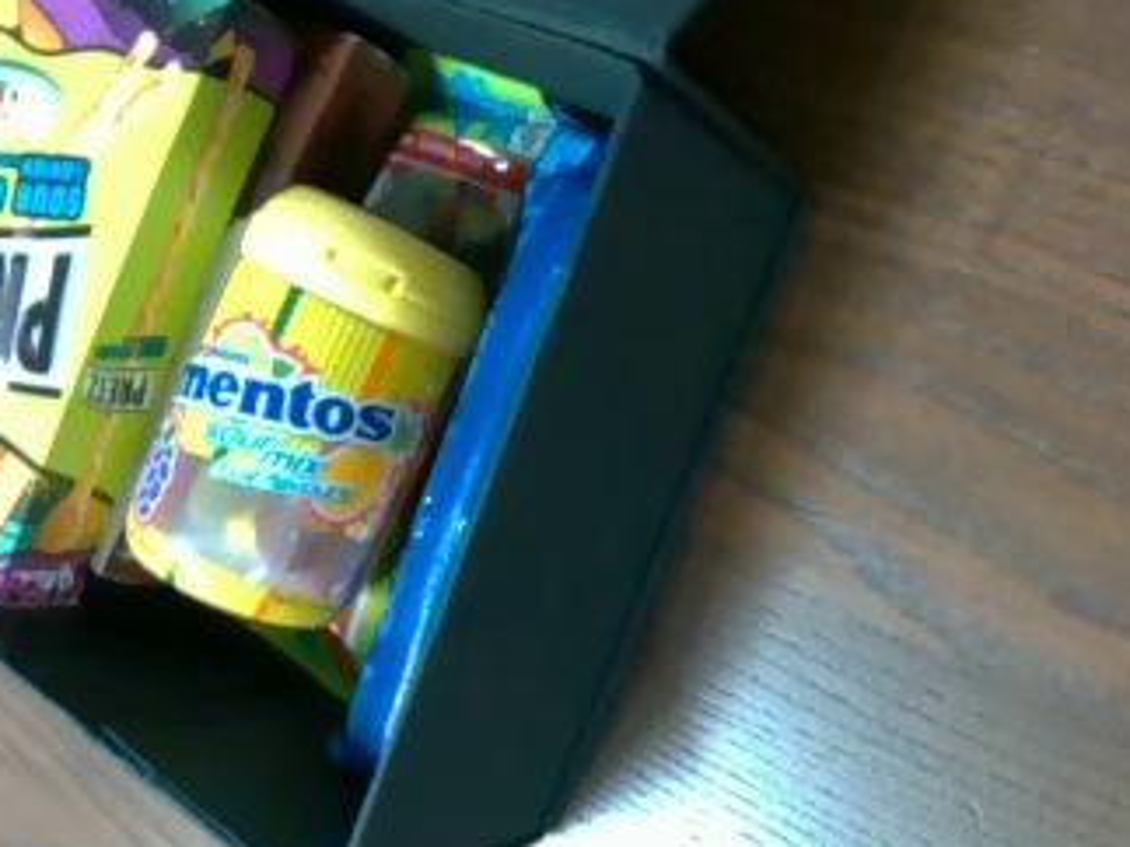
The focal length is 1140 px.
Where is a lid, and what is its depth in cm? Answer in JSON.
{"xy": [320, 239], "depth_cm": 24.0}
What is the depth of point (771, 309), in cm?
27.2
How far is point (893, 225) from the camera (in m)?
0.259
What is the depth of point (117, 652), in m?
0.297
